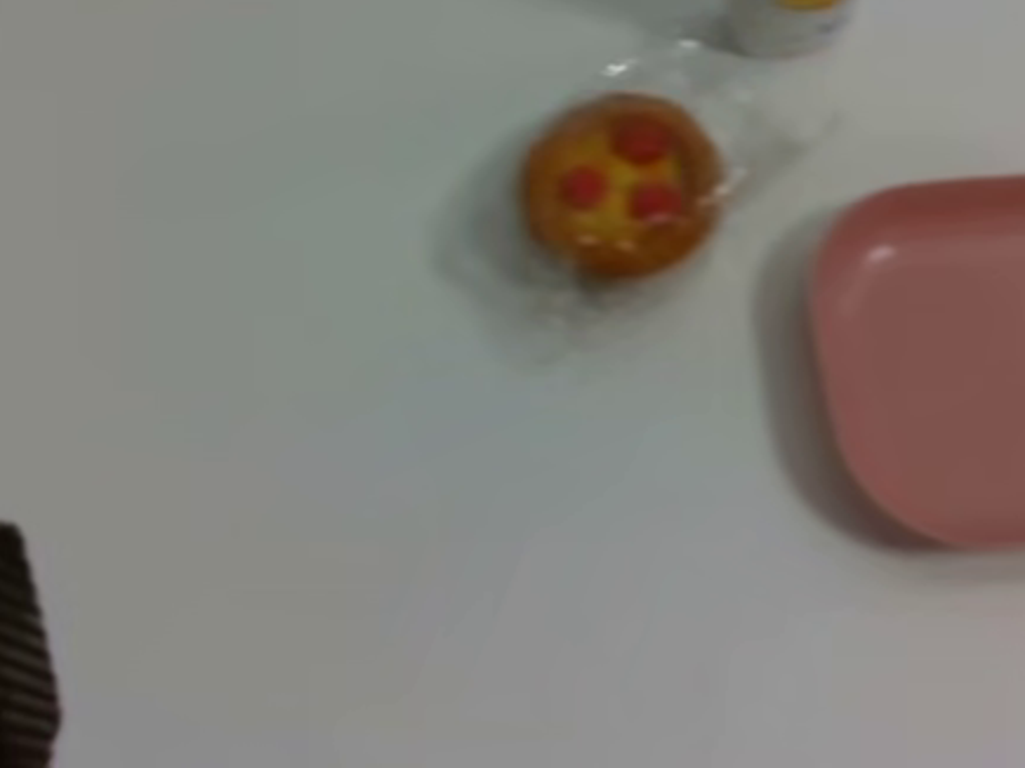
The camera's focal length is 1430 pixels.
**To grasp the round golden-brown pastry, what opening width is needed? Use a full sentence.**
Side to side, the width of the round golden-brown pastry is about 70 mm.

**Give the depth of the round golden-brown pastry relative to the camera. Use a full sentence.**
The z-distance from the camera to the round golden-brown pastry is 502 mm.

